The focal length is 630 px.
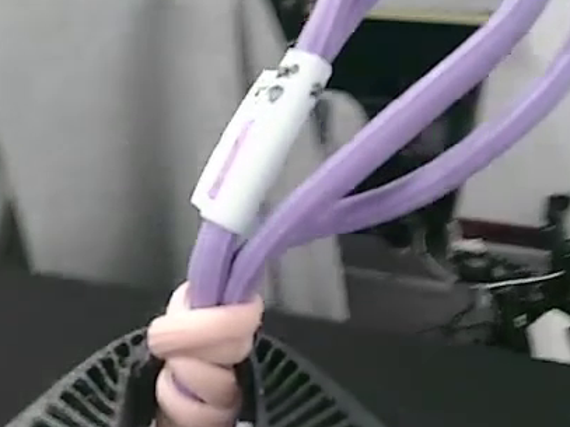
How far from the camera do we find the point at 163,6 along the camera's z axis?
589 mm

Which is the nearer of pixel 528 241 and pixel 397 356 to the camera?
pixel 397 356

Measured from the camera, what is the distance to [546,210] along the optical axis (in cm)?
172.0

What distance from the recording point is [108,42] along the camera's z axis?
0.604m

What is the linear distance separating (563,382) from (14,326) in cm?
40.6

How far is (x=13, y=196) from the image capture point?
27.36 inches

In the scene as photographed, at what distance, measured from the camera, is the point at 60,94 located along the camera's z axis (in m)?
0.632

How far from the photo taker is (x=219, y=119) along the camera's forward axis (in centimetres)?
63.3

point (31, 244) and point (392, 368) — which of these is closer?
point (392, 368)

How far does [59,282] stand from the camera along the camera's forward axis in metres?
0.529

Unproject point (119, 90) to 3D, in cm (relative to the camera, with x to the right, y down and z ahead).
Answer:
(-16.4, -12.2, 62.3)

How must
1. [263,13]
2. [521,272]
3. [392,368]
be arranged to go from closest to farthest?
[392,368], [263,13], [521,272]

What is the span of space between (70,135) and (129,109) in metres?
0.071

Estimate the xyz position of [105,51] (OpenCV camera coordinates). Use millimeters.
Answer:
(-174, -157, 608)

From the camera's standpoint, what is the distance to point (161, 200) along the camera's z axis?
690 millimetres

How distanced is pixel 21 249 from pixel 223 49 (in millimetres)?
362

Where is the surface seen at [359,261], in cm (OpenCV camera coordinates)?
(20.4, 13.2, 177.2)

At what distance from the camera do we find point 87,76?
2.038ft

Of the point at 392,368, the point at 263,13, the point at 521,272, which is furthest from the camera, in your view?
the point at 521,272

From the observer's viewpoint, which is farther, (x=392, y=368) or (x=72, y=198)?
(x=72, y=198)

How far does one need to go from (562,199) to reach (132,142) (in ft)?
4.352

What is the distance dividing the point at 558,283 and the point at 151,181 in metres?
1.102

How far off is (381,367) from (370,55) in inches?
48.38
